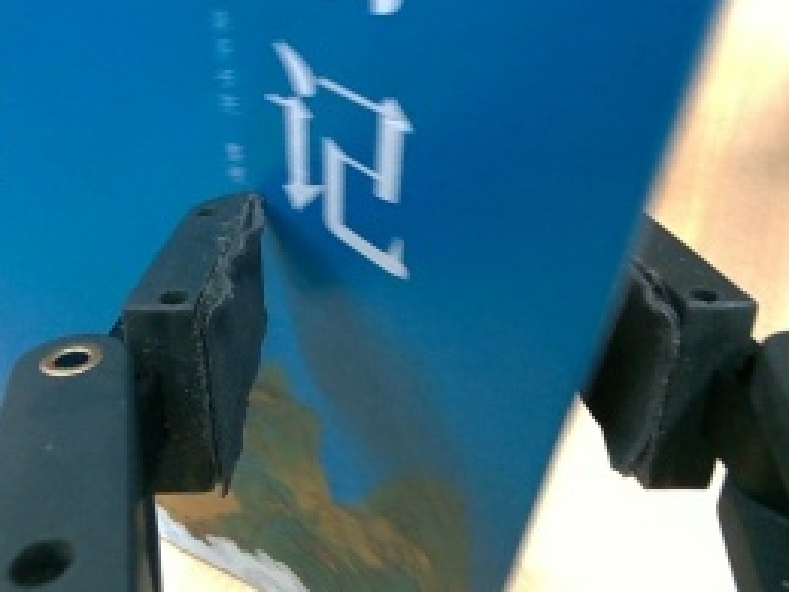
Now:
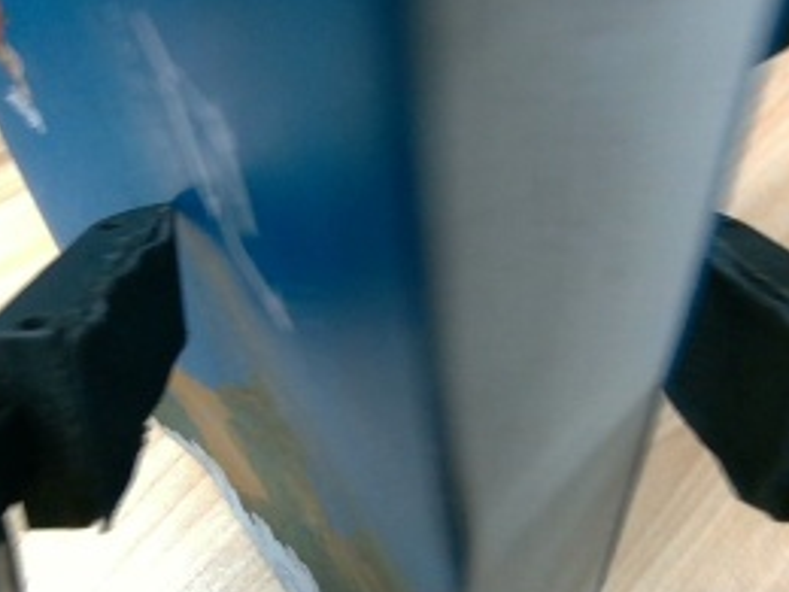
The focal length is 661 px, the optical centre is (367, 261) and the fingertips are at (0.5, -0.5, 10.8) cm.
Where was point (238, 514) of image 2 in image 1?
[185, 547]
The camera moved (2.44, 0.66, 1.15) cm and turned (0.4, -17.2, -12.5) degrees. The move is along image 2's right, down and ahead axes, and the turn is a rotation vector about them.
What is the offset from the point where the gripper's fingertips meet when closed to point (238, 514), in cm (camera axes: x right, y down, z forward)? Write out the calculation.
Match in image 1: (185, 547)
Lens distortion: small
Without the rotation = (185, 547) rotated by (-0.4, 17.2, 12.5) degrees = (331, 515)
Parallax in x = 331 - 238 = 93 px
Pixels from centre = 331 - 367 = -36 px
Depth = (focal length * move right - pixels from centre * move ahead) / parallax = (661 * 2.44 - (-36) * 1.15) / 93 = (1612.84 - (-41.4)) / 93 = 1654.24 / 93 = 17.8 cm
Right of the camera = (x - centre x) * depth / focal length = (238 - 367) * 17.8 / 661 = -3.5 cm
Down from the camera = (y - centre y) * depth / focal length = (514 - 261) * 17.8 / 661 = 6.8 cm
Offset = (right, down, depth) - fingertips = (-3.5, 6.8, 17.8) - (0.5, -0.5, 10.8) = (-4.0, 7.3, 7.0) cm
Is that point where the fingertips would close? no
